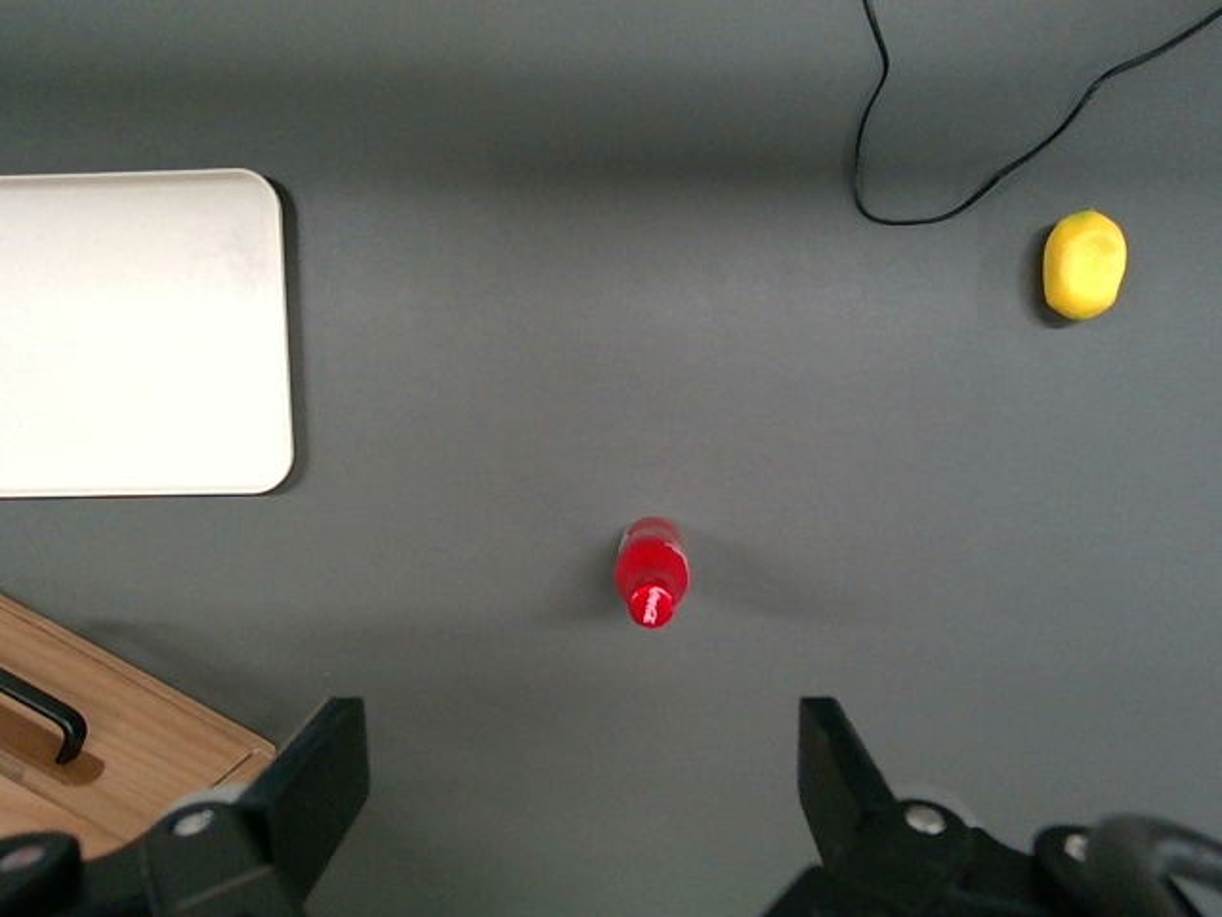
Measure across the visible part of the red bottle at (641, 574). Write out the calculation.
Physical span ≈ 5.2 cm
Edges: (615, 583), (686, 561)
Span in the image = √((686 − 615)² + (583 − 561)²) = 74 px
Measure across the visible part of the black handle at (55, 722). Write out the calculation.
Physical span ≈ 7.0 cm
Edges: (21, 678), (79, 753)
Span in the image = √((79 − 21)² + (753 − 678)²) = 95 px
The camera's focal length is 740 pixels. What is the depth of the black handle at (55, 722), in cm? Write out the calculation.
Distance = focal length × physical span / span in the image = 740 × 7.0 / 95 = 54.5 cm
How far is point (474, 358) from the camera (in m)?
0.615
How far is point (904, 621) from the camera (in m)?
0.624
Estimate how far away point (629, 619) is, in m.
0.629
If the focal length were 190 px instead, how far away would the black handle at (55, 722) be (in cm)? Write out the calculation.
Distance = focal length × physical span / span in the image = 190 × 7.0 / 95 = 14.0 cm
